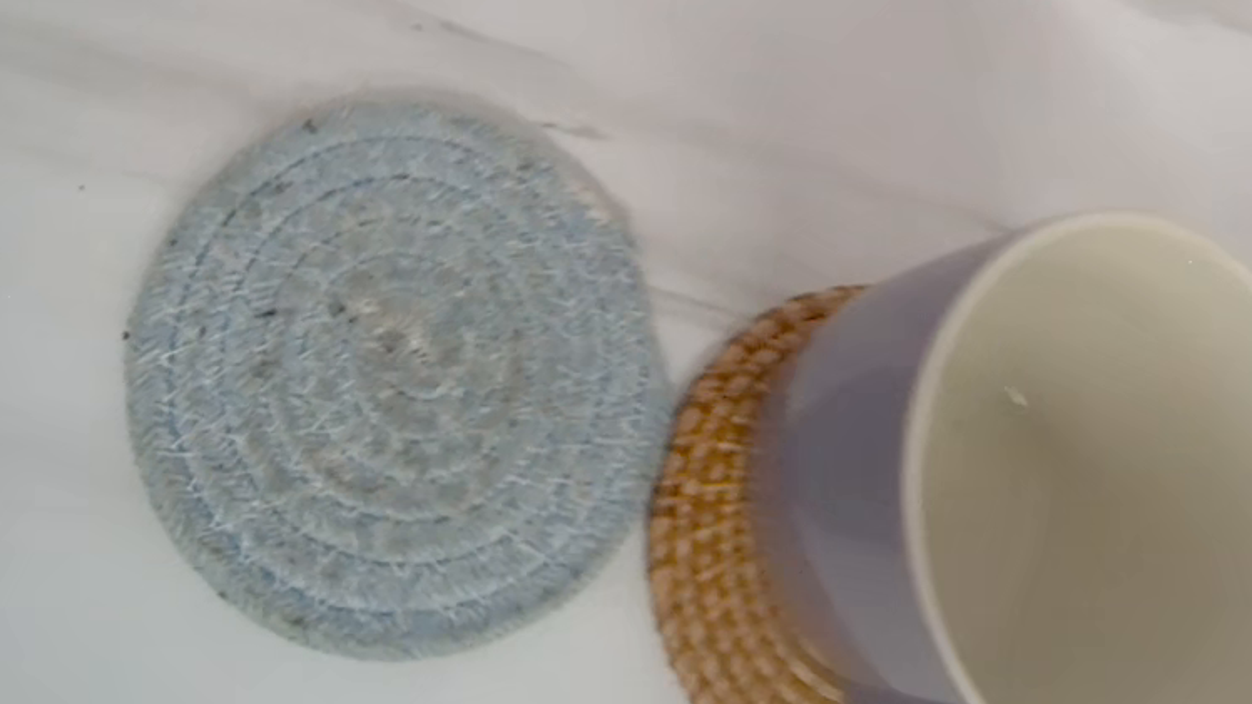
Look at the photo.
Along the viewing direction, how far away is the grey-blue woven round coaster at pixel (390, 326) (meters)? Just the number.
0.238
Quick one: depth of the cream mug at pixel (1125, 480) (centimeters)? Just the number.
23.4
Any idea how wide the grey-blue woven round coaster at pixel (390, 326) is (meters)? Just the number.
0.106
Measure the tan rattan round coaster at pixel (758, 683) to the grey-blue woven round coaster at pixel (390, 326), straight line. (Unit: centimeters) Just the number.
10.7
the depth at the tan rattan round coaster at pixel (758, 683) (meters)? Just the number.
0.245
